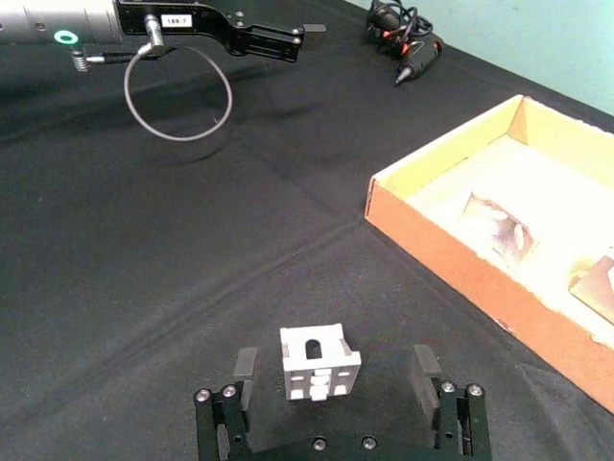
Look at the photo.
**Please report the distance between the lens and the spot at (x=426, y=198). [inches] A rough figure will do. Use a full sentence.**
The camera sees the spot at (x=426, y=198) at a depth of 12in.

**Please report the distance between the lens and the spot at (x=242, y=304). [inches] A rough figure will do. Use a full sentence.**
The camera sees the spot at (x=242, y=304) at a depth of 9in.

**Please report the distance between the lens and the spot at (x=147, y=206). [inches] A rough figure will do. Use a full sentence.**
The camera sees the spot at (x=147, y=206) at a depth of 11in.

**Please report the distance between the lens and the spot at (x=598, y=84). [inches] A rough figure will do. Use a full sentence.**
The camera sees the spot at (x=598, y=84) at a depth of 25in.

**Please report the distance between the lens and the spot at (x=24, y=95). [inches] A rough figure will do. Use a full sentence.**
The camera sees the spot at (x=24, y=95) at a depth of 15in.

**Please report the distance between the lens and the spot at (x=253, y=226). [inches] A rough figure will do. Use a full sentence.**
The camera sees the spot at (x=253, y=226) at a depth of 11in.

